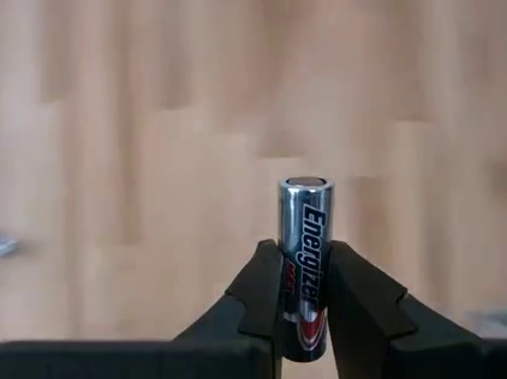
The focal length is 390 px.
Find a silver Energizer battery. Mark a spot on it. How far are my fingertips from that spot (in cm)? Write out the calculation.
Where the fingertips would meet: pixel (308, 263), depth ≈ 11.0 cm
Silver Energizer battery: pixel (306, 198), depth ≈ 9.0 cm
Ahead = object depth − fingertip depth = 9.0 − 11.0 = -2.0 cm
Right of the fingertips ≈ -0.2 cm
Down from the fingertips ≈ -1.8 cm
Straight-line distance = √(ahead² + right² + down²) = √((-2.0)² + (-0.2)² + (-1.8)²) = 2.7 cm
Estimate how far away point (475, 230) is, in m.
0.349
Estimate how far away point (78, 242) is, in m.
0.298
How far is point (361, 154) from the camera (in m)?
0.337
